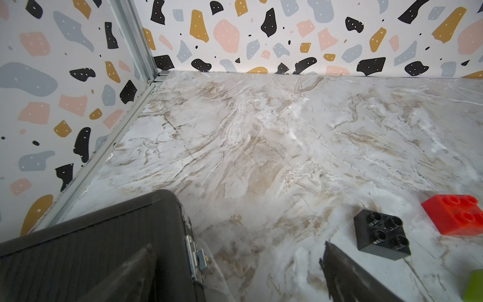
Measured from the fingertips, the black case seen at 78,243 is 4 inches away.
